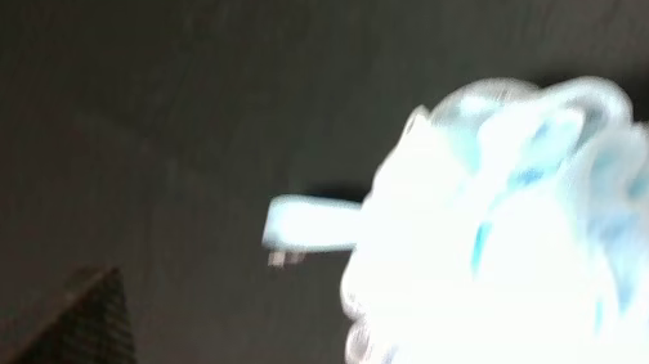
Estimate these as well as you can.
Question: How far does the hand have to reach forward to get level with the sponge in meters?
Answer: ~0.112 meters.

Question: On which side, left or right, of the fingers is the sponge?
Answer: Right.

